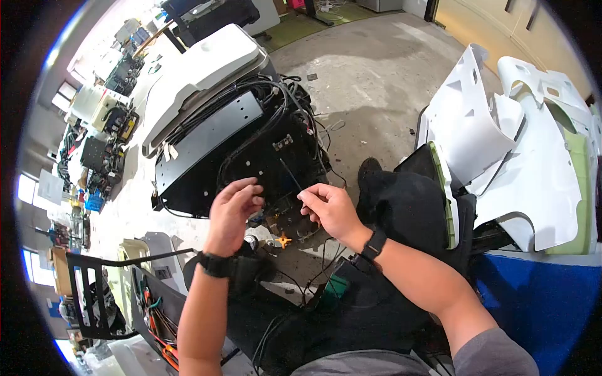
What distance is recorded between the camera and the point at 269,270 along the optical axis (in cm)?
79.8

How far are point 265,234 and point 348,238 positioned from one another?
2.175 feet

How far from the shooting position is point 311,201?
311 millimetres

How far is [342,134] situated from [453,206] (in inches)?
25.15

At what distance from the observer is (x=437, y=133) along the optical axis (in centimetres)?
60.2

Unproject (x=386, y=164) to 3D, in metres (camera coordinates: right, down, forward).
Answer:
(0.333, -0.158, 0.846)

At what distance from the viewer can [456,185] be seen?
54.9 centimetres

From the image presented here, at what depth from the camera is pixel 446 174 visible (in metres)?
0.498

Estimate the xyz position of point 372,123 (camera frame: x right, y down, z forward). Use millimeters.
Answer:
(293, -381, 910)

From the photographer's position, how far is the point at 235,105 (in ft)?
0.997

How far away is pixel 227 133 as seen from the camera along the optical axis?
0.960ft

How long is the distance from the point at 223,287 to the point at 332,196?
0.766ft

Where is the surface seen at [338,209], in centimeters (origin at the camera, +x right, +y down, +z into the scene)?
(3.7, 1.7, 29.6)

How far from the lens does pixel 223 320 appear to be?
0.256m

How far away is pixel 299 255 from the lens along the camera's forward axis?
2.671ft
